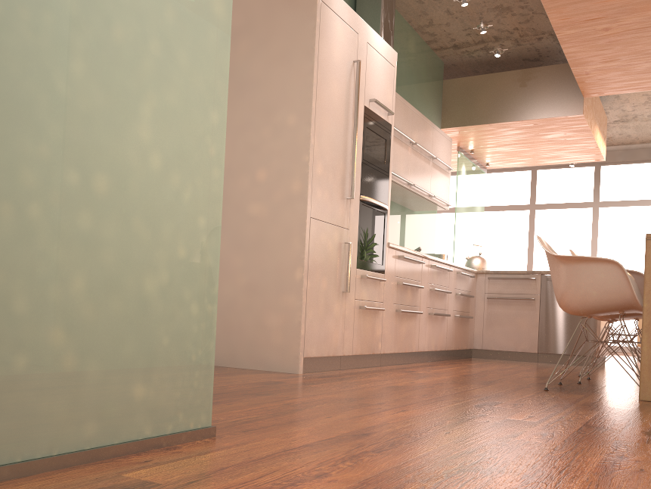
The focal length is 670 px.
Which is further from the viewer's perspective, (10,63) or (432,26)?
(432,26)

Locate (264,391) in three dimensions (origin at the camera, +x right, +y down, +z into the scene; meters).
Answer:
(-0.26, 0.62, 2.77)

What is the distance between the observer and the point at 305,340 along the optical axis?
12.5 ft

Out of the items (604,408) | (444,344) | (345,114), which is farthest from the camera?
(444,344)

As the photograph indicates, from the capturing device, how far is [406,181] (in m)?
5.93

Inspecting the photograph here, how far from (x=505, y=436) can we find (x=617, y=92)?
6116mm

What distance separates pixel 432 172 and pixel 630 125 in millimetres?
5028

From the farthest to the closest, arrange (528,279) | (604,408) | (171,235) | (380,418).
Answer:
1. (528,279)
2. (604,408)
3. (380,418)
4. (171,235)

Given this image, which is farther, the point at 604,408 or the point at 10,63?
the point at 604,408

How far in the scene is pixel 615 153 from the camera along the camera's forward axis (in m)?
11.2

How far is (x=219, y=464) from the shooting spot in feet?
4.50

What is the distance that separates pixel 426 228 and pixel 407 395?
15.9 feet

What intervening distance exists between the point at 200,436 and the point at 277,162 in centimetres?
254

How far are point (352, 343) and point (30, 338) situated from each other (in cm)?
324

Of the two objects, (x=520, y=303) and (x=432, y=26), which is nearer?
(x=520, y=303)

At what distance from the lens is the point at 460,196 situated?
883cm

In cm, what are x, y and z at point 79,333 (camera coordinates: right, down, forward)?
(-50, 18, 132)

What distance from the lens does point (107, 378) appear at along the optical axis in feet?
4.53

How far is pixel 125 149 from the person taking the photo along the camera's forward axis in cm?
145

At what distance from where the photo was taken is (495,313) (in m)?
6.74

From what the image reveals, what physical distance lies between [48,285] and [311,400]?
1.49 metres

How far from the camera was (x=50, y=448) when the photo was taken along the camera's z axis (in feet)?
4.09

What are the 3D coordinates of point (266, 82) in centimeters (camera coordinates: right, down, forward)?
(-35, -96, 409)
